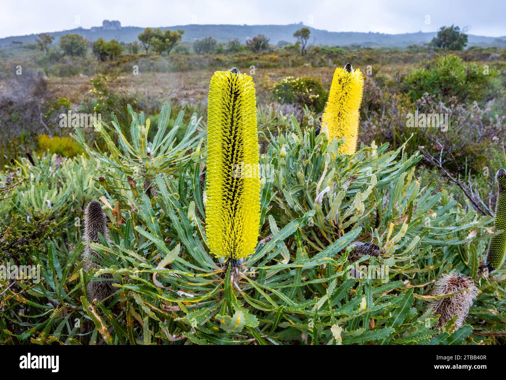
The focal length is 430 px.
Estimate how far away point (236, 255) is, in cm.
58.2
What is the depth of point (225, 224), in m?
0.563
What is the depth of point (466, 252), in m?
0.765
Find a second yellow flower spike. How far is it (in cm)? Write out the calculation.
Position in the image: (344, 107)
Opposite edges: (342, 153), (347, 64)
Span in pixels = √((347 − 342)² + (153 − 64)²) = 89 px
True span ≈ 17.2 cm
Distance = focal length × true span ÷ span in pixels = 430 × 17.2 ÷ 89 = 83.1 cm
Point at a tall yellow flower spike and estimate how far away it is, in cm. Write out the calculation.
Position in the image: (232, 166)
Opposite edges: (232, 67), (232, 263)
Span in pixels = 263 − 67 = 196 px
True span ≈ 24.5 cm
Distance = focal length × true span ÷ span in pixels = 430 × 24.5 ÷ 196 = 53.8 cm
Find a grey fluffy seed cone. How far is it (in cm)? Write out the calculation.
Position in the image: (91, 255)
Opposite edges: (93, 200), (98, 300)
Span in pixels = √((98 − 93)² + (300 − 200)²) = 100 px
True span ≈ 15.4 cm
Distance = focal length × true span ÷ span in pixels = 430 × 15.4 ÷ 100 = 66.2 cm
